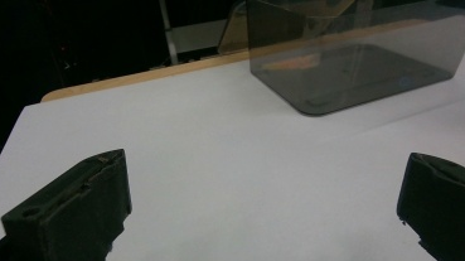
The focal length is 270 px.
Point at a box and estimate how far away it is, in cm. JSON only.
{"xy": [343, 53], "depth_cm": 25.7}
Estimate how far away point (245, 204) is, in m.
0.204
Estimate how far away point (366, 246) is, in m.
0.171
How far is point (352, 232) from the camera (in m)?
0.180
